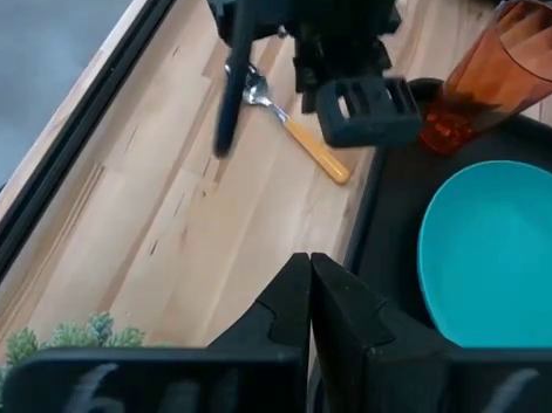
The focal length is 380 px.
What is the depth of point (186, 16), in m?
0.46
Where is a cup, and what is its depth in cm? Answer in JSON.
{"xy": [482, 85], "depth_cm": 35.2}
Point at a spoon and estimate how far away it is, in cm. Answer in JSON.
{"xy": [256, 96], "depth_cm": 43.7}
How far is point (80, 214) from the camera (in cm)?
36.1
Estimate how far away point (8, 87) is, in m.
1.27
